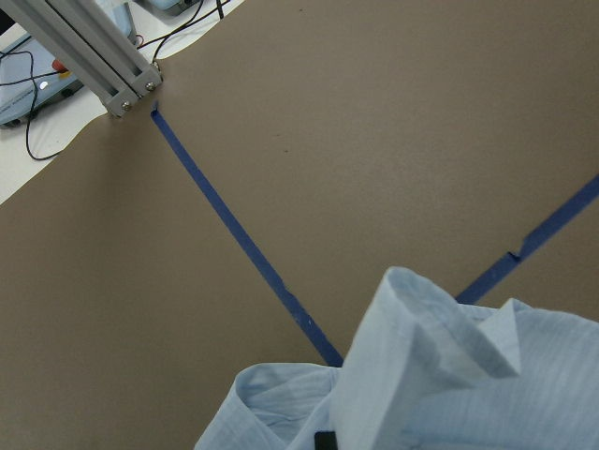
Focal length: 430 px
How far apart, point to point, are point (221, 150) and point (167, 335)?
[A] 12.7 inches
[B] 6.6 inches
[B]
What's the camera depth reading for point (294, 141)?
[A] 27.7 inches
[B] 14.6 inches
[B]
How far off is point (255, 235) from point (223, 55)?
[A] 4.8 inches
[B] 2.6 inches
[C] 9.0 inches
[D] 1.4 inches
[C]
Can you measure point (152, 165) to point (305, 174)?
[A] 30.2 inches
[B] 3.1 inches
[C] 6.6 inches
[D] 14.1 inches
[C]
